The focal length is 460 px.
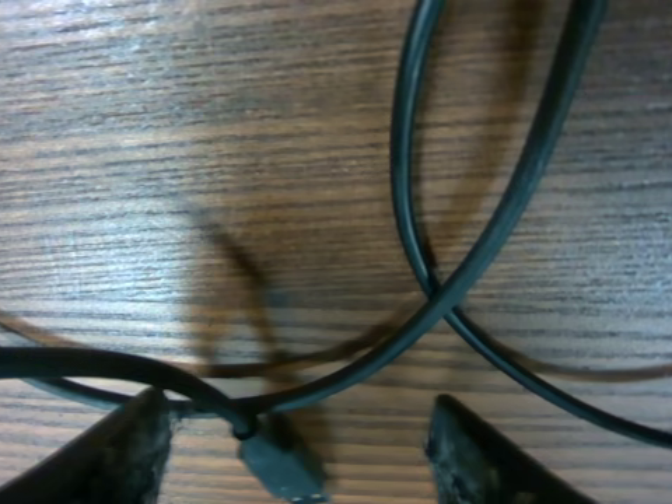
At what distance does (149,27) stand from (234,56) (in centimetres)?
1.3

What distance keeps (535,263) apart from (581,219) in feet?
0.037

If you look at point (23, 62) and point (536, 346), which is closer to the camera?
point (23, 62)

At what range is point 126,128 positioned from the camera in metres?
0.075

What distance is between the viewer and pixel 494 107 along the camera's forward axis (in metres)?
0.073

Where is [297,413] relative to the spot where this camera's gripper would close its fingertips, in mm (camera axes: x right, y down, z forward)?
(-2, 6, 18)

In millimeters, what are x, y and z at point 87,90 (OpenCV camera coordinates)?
(-41, -27, 72)

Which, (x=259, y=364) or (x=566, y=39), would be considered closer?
(x=566, y=39)

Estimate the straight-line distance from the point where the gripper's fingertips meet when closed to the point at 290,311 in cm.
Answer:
2.2

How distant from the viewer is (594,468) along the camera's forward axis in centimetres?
12.1

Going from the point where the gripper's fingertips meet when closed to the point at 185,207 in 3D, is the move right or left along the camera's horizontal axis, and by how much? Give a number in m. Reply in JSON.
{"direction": "left", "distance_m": 0.020}

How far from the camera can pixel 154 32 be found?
2.65 inches

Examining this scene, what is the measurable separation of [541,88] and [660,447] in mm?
96

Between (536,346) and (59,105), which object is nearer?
(59,105)

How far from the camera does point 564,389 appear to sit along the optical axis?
0.348 feet

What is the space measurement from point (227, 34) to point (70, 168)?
3.8cm

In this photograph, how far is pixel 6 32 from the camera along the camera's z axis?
0.221 feet

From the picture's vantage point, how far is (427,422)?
113 mm

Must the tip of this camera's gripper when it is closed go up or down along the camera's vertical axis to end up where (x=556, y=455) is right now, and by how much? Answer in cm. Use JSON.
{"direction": "down", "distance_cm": 1.8}

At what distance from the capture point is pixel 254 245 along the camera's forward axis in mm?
87

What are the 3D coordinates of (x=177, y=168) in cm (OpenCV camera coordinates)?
(-2.8, -1.5, 7.9)

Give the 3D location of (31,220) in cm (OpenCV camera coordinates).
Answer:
(-6.0, -0.6, 8.5)

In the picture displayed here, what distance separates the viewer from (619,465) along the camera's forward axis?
120 millimetres

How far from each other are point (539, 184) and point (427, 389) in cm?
5.3
